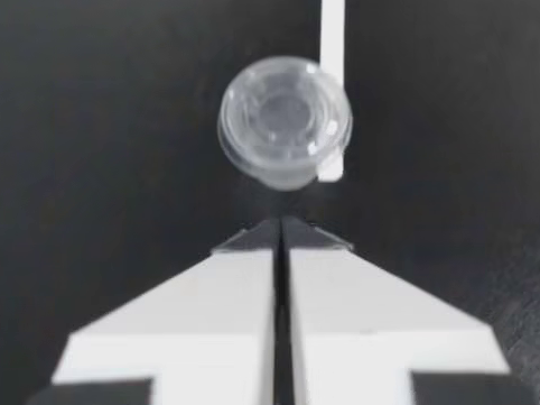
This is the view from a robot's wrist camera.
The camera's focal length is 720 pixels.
1. Tell me how far it is between pixel x=119, y=131 and pixel x=29, y=22.
Options: 13.6 centimeters | 6.9 centimeters
6.9 centimeters
2. Tell me how far it is between pixel x=275, y=28 and pixel x=24, y=219.
Options: 12.5 centimeters | 7.3 centimeters
12.5 centimeters
3. Tell me how far it is between pixel x=208, y=39 and pixel x=214, y=114.
Options: 3.6 centimeters | 2.5 centimeters
3.6 centimeters
4. Please tell me the depth of pixel x=119, y=131 as seen from the camera.
Options: 49.0 centimeters | 27.8 centimeters
27.8 centimeters
